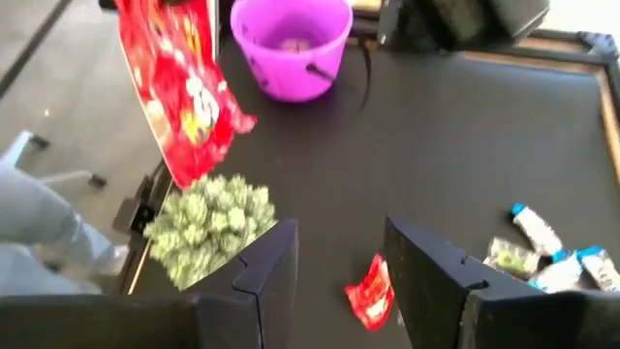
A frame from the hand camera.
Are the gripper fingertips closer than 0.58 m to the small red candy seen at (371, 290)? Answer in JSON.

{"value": true}

